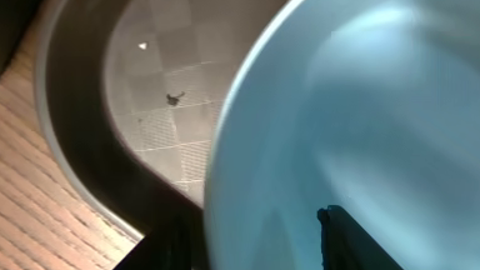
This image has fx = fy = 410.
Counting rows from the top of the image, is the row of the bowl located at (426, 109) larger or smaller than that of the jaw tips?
smaller

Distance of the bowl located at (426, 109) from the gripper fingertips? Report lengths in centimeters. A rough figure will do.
roughly 6 cm

